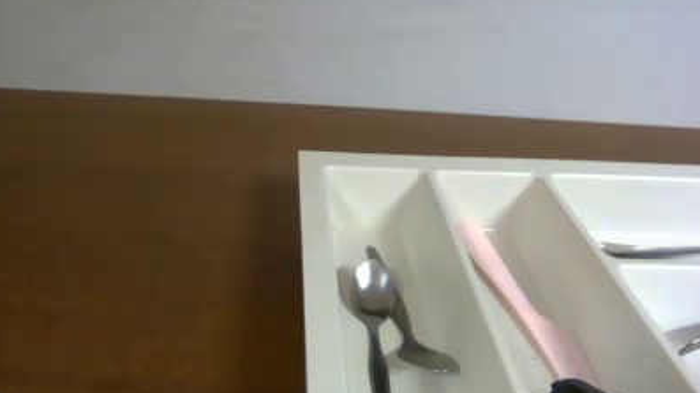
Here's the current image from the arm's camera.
Give me the depth of the point at <272, 59>. Measure in metres. 0.622
Checking: how far is the point at <475, 293> from my camera right now? Measure in metres. 0.307
Depth of the point at <563, 141> from the viewer? Measure in metres. 0.624
Does the camera see the point at <536, 96> from a shorter distance than the point at <699, 229>? Answer yes or no. No.
The point at <367, 295> vs the point at <528, 249>, which is nearer the lens? point at <367, 295>
If you stretched a string from the point at <367, 295> straight to the point at <528, 249>, how long would it be? Measure in metres. 0.133
